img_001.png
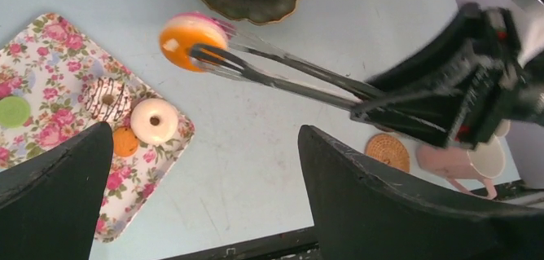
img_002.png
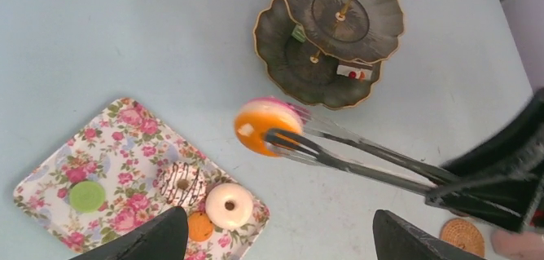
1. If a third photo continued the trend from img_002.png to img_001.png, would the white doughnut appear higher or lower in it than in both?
Higher.
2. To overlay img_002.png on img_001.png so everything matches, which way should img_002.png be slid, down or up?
Up.
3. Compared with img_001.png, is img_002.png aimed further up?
Yes.
